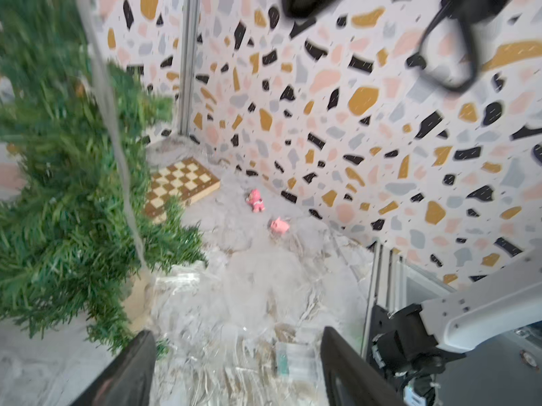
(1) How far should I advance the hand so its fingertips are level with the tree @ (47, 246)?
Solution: 4.1 in
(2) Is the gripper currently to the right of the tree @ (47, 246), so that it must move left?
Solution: Yes
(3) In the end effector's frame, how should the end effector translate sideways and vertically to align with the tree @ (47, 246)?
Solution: Left by 6.6 in, down by 1.1 in
